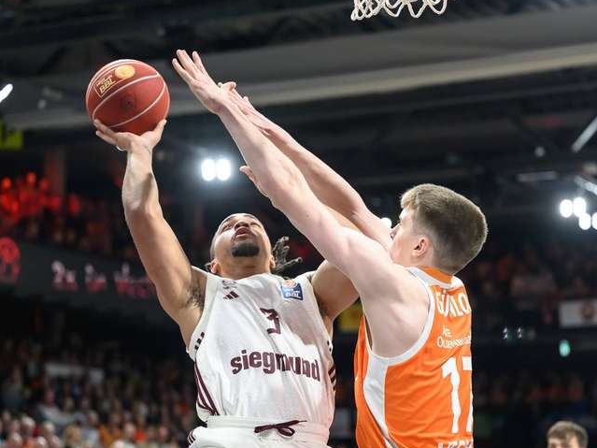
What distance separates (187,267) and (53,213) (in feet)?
61.1

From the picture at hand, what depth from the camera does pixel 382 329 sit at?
13.2 feet

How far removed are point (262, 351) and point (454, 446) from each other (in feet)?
3.23

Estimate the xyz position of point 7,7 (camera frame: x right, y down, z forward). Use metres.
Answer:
(-3.42, -2.53, 14.19)

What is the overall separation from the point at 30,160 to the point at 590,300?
1190cm

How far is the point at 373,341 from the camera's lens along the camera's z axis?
13.4ft

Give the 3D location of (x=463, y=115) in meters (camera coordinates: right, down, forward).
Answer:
(2.60, -1.70, 18.70)

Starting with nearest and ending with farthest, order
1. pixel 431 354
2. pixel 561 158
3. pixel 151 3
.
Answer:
pixel 431 354
pixel 151 3
pixel 561 158

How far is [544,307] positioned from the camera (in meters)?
24.2

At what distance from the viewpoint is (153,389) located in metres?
24.8

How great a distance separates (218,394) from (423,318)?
1049 millimetres

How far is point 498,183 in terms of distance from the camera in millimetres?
21114

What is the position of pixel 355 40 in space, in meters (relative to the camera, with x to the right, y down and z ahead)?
(0.71, -2.28, 14.92)

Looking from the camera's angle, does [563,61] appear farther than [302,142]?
No

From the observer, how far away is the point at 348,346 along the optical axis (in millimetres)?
27897

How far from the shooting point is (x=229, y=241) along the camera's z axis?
5148mm

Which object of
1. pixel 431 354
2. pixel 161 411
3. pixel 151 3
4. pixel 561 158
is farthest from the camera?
pixel 161 411

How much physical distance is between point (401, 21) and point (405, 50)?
647mm

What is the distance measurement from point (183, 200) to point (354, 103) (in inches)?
291

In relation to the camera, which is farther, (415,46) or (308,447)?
(415,46)

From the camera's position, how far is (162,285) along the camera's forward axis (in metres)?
4.83

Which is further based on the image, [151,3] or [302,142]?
[302,142]

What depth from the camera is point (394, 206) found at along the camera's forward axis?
22.8m
